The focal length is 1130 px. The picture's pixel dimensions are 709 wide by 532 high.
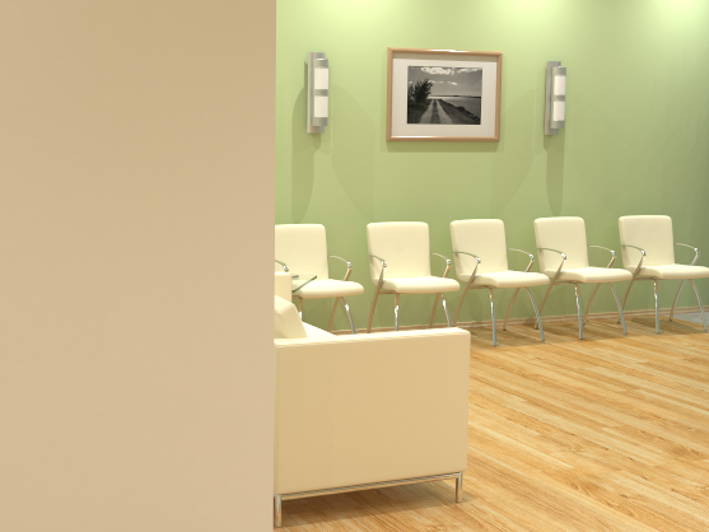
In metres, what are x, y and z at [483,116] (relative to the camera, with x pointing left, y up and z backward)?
(-1.00, 1.17, -8.91)

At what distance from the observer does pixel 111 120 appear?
3563 millimetres

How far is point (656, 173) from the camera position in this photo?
9702mm

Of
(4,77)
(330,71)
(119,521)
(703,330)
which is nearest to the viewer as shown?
(4,77)

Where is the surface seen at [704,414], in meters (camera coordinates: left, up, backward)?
(-1.96, -0.83, -6.44)

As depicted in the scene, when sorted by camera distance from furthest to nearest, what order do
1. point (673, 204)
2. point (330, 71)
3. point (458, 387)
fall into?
point (673, 204) > point (330, 71) > point (458, 387)

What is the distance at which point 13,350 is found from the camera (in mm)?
3513

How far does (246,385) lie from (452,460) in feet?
4.15

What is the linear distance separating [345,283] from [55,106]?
14.8 feet

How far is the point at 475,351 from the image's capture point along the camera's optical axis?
810 centimetres

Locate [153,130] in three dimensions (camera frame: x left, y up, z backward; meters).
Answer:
(0.65, 0.44, -3.63)

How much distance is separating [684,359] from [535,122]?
2295 mm

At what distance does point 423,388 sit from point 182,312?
1.31m

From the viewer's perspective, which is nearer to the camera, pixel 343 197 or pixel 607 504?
pixel 607 504

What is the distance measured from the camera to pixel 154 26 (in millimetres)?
3588

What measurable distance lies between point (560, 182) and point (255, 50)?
5.90 meters

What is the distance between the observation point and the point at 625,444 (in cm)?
578

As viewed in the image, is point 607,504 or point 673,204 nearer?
point 607,504

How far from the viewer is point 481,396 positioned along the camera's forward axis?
22.2 ft

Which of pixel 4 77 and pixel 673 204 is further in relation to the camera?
pixel 673 204

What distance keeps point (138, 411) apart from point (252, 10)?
1.38m

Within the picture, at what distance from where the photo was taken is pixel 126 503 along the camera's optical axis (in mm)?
3733

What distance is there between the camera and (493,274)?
8.63m
